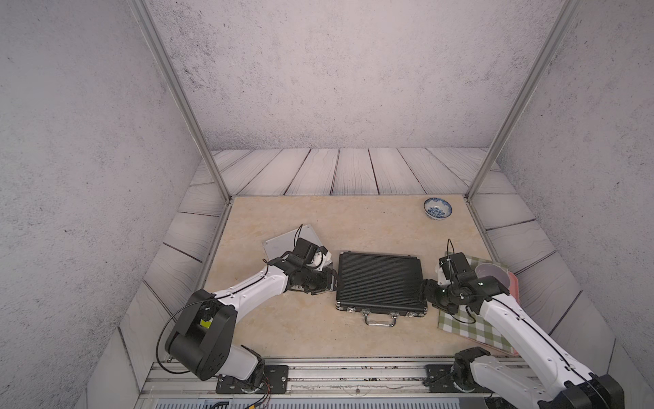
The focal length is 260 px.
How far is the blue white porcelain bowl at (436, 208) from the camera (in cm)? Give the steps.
Opposite edges: (424, 202), (449, 215)
Actual size ≈ 12.0 cm
Size in pixels = √((449 - 424)² + (215 - 202)²) = 28 px
Distance = focal length × actual size / size in pixels = 260 × 12.0 / 28 = 111.4 cm
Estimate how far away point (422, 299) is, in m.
0.73
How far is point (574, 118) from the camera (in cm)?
72.7
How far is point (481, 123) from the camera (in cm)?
98.7
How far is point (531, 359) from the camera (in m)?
0.46
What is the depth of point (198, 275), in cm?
102.6
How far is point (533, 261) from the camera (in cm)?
88.3
